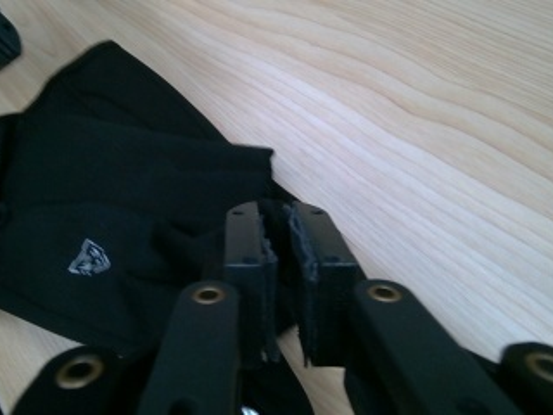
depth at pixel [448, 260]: 0.16 m.
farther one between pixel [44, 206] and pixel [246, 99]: Pixel [246, 99].
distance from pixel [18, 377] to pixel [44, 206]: 0.08 m.
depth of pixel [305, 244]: 0.08 m.
